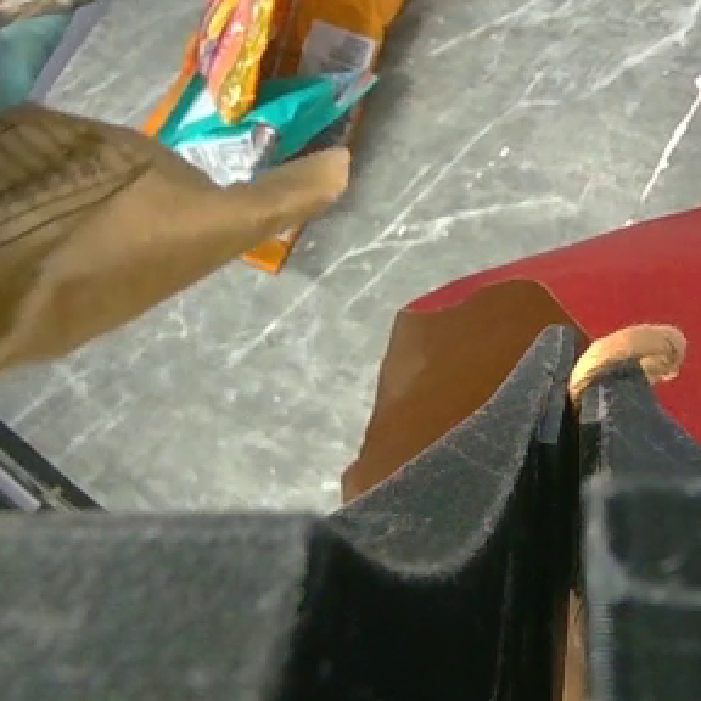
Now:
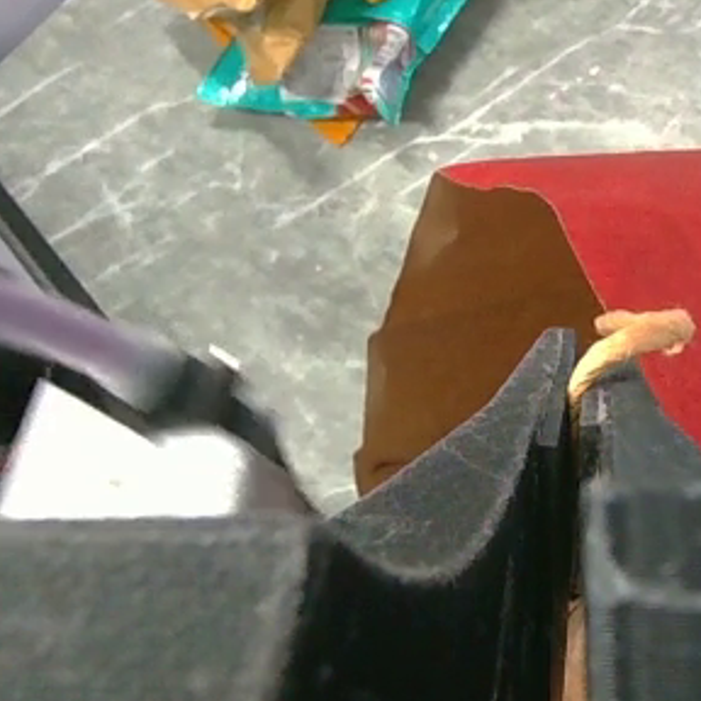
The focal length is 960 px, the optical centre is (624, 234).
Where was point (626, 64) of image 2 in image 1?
[533, 140]
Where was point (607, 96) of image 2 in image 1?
[520, 174]
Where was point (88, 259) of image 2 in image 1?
[52, 435]
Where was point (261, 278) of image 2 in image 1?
[224, 420]
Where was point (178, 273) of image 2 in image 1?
[142, 432]
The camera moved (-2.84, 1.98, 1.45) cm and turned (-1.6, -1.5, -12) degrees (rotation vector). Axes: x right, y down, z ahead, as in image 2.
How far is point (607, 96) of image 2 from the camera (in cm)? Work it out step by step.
In image 1: (520, 174)
Lens distortion: small
Without the rotation = (520, 174) rotated by (1.6, 1.5, 12) degrees = (562, 130)
Shift in x = 562 - 607 = -45 px
Pixels from centre = 562 - 624 = -62 px
Depth = (focal length * move right - pixels from centre * move ahead) / shift = (960 * (-2.84) - (-62) * 1.45) / (-45) = (-2726.4 - (-89.9)) / (-45) = -2636.5 / (-45) = 58.6 cm
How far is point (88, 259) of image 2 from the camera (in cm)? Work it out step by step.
In image 1: (52, 435)
Lens distortion: too large to triangulate
Depth ≈ 63.9 cm
